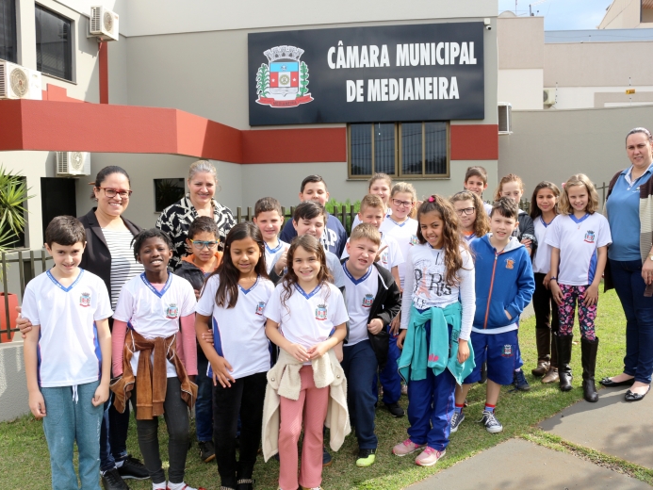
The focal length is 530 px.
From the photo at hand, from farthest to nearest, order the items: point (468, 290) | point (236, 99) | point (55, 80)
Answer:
point (236, 99) → point (55, 80) → point (468, 290)

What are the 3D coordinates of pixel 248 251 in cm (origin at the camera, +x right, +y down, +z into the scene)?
(-45, 4, 310)

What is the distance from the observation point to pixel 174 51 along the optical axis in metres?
14.0

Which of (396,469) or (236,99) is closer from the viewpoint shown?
(396,469)

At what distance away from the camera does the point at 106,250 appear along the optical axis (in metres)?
3.34

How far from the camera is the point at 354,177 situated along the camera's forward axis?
44.5 feet

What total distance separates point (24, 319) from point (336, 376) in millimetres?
1732

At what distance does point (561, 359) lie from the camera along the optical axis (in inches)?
174

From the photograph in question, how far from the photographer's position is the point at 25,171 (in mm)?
10902

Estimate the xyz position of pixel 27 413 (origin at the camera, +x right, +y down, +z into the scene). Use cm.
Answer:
(-243, 137, 440)

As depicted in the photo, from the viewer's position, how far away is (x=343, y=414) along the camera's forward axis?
126 inches

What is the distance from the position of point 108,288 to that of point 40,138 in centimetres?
785

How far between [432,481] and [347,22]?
39.6 feet

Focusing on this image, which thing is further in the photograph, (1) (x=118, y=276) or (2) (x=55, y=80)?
(2) (x=55, y=80)

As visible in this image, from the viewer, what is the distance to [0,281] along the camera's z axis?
6.17 metres

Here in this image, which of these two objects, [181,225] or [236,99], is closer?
[181,225]

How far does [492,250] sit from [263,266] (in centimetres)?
172

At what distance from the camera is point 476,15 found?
1264 cm

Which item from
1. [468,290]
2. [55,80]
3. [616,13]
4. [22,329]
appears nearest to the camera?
[22,329]

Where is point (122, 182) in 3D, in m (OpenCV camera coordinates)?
(-1.28, -0.39, 3.38)

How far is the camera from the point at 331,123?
1350cm

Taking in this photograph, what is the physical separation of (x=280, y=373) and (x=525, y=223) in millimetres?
2699

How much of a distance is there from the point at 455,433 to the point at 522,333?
276 cm
